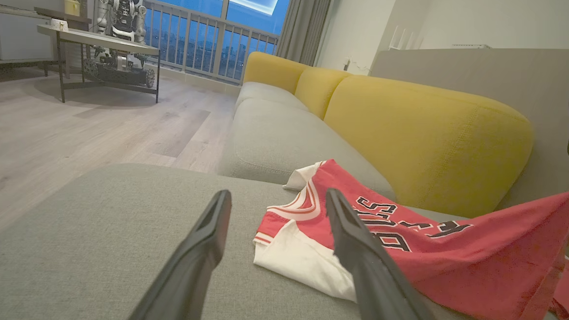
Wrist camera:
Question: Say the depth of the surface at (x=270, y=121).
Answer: 102.1 cm

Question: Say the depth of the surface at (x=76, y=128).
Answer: 121.2 cm

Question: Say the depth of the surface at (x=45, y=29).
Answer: 134.4 cm

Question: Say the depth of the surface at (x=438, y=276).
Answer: 29.6 cm

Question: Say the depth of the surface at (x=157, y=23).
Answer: 301.1 cm

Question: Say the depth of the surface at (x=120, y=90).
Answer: 203.3 cm

